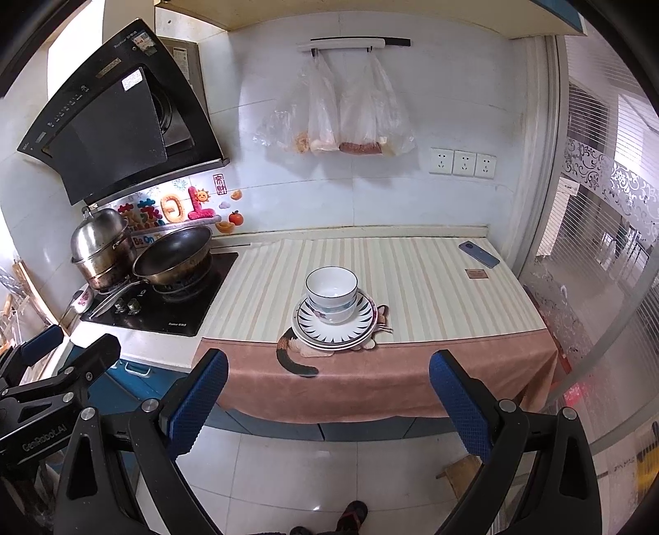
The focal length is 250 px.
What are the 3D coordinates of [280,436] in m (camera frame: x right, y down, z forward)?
(-0.218, 0.705, 0.975)

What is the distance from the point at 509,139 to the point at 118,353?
1077 mm

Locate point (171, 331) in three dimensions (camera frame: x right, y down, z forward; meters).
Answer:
(-0.463, 0.151, 0.632)

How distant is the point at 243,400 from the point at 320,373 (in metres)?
0.254

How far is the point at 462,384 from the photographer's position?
8.1 centimetres

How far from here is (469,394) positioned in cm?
7.5

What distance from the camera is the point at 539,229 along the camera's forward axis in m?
0.652

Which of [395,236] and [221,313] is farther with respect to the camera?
[395,236]

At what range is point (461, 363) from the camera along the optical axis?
49.8 cm

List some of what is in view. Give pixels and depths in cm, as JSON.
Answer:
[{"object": "phone", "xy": [479, 254], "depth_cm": 79.9}]

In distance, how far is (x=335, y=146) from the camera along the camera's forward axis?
62.3 centimetres

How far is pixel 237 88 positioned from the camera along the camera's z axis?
0.591 meters

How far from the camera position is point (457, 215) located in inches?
33.66

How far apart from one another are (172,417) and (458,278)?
80.2cm

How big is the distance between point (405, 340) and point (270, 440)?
93.9 cm

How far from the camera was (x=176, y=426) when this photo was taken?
0.063 m

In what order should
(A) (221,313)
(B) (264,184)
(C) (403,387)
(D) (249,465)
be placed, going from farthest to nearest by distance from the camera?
(D) (249,465)
(B) (264,184)
(A) (221,313)
(C) (403,387)

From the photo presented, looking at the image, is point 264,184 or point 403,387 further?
point 264,184
